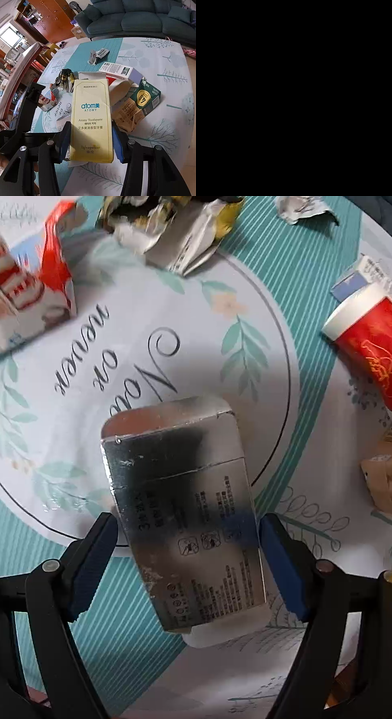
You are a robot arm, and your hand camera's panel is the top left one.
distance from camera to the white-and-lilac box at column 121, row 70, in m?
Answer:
0.197 m.
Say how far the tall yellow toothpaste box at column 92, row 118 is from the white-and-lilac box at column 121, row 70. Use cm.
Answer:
14.1 cm.
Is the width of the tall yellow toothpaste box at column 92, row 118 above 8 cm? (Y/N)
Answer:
N.
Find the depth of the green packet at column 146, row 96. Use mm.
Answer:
149 mm.
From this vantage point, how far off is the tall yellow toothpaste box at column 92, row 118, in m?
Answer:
0.110 m.
